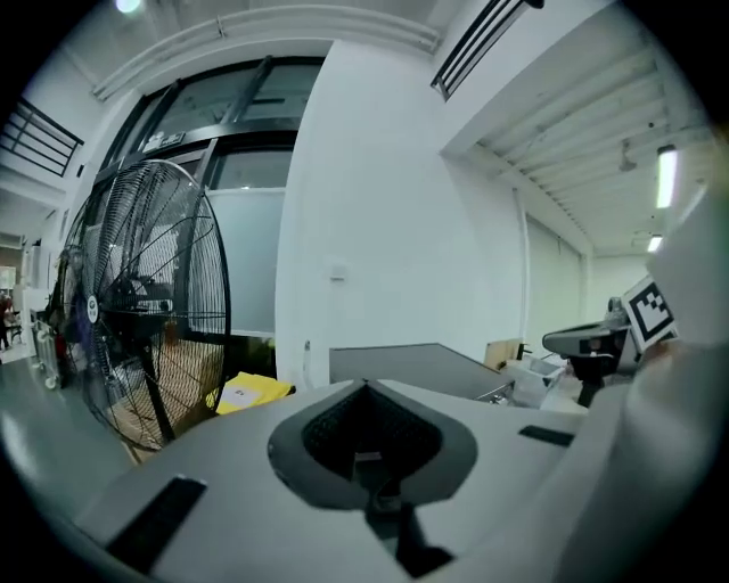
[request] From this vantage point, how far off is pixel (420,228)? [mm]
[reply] ~1162 mm
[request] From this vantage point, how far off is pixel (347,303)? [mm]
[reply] ~1069 mm
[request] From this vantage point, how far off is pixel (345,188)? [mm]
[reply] ~1041 mm
